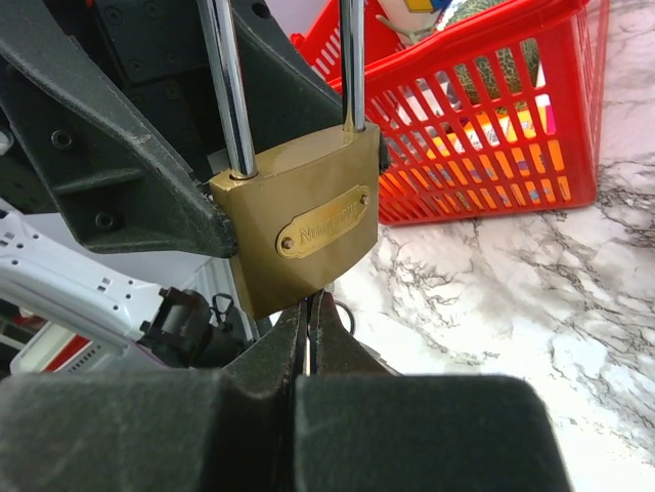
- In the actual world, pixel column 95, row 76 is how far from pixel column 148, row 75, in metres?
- Looks like 0.046 metres.
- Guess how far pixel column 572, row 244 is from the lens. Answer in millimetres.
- Estimated at 388 millimetres.
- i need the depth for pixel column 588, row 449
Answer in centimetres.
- I'd say 28.9 centimetres.
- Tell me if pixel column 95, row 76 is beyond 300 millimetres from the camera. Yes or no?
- No.
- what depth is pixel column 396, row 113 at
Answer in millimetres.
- It's about 355 millimetres away.
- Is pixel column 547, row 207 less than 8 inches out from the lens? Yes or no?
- No.
